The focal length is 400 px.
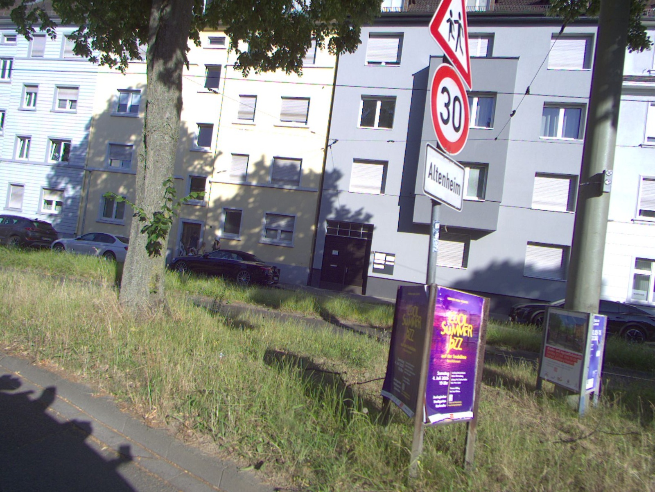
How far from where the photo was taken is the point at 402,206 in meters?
19.8

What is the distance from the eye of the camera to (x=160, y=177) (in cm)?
580

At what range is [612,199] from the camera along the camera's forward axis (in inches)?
189

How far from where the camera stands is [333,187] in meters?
20.6

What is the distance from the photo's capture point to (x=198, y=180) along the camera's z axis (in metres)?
24.7

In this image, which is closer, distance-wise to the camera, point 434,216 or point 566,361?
point 566,361

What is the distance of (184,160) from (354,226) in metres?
10.2

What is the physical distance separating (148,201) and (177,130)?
3.62ft

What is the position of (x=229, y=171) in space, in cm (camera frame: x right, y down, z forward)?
(-537, -390, 2205)

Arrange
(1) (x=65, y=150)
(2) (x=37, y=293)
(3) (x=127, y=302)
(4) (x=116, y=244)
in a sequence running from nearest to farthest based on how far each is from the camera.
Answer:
(3) (x=127, y=302), (2) (x=37, y=293), (4) (x=116, y=244), (1) (x=65, y=150)

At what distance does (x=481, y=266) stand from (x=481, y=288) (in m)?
0.94

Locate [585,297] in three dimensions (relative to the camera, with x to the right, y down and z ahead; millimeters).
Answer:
(3033, 584, 4788)

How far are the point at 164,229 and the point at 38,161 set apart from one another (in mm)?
25430

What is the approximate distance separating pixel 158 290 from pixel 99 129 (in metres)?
22.4

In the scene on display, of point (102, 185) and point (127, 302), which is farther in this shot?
point (102, 185)

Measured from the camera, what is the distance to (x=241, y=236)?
21583 mm

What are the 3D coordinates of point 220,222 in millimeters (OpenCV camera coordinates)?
(-5855, -1227, 21911)

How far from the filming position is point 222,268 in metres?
16.8

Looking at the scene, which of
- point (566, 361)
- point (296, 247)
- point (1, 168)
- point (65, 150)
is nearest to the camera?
point (566, 361)

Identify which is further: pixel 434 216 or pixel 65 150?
pixel 65 150

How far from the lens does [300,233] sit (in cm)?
2094

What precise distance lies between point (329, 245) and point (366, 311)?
34.0 feet

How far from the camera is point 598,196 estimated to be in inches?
191
